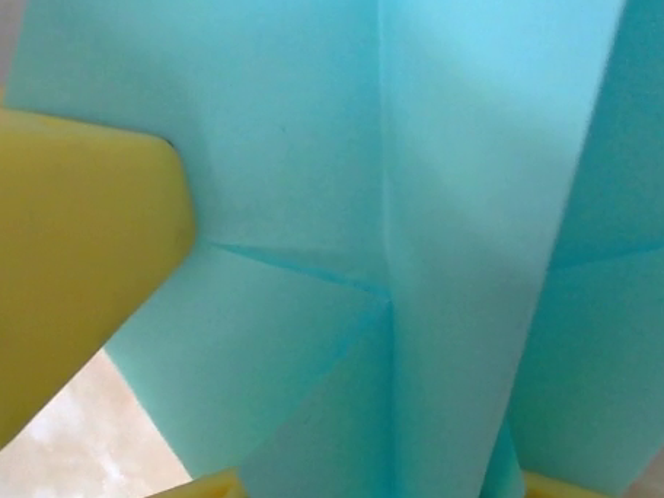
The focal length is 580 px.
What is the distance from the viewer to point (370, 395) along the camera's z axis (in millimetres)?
86

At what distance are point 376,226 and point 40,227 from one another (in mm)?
43

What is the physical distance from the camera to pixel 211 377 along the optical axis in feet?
0.29

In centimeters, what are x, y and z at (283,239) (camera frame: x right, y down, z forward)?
(-0.7, -0.1, 8.1)

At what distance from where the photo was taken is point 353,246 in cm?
8.3

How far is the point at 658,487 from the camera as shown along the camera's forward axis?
0.09m

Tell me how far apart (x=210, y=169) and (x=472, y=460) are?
0.05m

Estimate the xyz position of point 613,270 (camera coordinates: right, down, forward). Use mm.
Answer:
(39, 3, 77)

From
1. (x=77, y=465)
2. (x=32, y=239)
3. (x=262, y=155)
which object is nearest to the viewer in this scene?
(x=32, y=239)

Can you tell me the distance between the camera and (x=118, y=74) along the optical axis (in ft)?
0.24

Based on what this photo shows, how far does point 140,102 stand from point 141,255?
0.02 metres

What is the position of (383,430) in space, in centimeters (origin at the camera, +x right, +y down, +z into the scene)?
(0.8, 2.8, 8.8)

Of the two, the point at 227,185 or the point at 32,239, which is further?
the point at 227,185

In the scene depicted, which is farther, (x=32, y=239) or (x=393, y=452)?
(x=393, y=452)

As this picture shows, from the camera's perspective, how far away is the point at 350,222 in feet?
0.27

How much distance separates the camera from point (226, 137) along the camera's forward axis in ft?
0.25

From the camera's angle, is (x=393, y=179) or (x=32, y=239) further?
(x=393, y=179)

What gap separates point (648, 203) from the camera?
0.246ft

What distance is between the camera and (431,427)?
0.08 metres

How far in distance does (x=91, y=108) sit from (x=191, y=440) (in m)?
0.05

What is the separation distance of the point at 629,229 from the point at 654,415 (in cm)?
2.9

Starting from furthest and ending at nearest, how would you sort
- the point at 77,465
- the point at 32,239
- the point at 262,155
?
the point at 77,465, the point at 262,155, the point at 32,239
